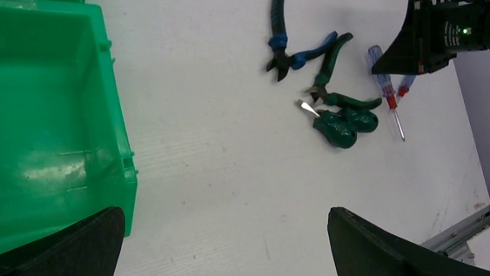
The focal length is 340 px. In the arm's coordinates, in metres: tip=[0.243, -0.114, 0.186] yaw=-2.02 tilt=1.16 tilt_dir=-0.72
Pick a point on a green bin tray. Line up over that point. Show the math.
Green bin tray: pixel (45, 156)
Going straight down, the gripper lands at: (123, 231)
Error right in the image ≈ -0.070 m
Error up in the image ≈ 0.062 m
Image right, in the arm's axes = (cos(yaw), sin(yaw)) = (cos(-2.02), sin(-2.02)) = (-0.434, -0.901)
Image up, in the arm's axes = (-sin(yaw), cos(yaw)) = (0.901, -0.434)
Move = error right × image right + error up × image up = -0.070 × (-0.434, -0.901) + 0.062 × (0.901, -0.434) = (0.086, 0.036) m
New position = tip + move = (0.243, -0.114) + (0.086, 0.036) = (0.329, -0.078) m
Distance to move = √(0.086² + 0.036²) = 0.093 m
Lined up before moving (within 0.02 m)? 0.093 ≥ 0.02, so no
